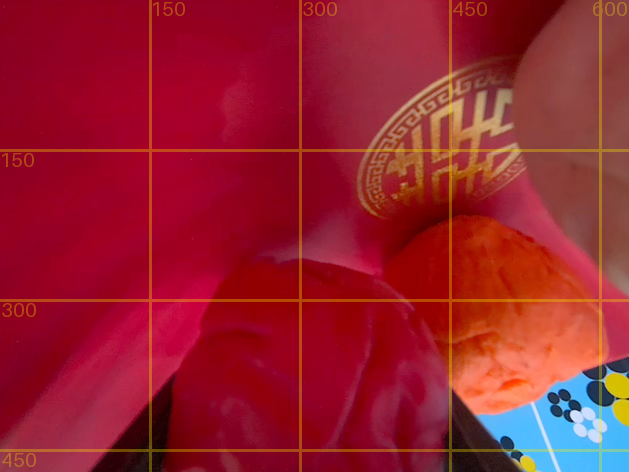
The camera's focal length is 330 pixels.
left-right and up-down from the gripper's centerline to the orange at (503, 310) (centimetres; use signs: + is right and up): +5.9, +2.0
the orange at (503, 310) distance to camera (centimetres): 9.4
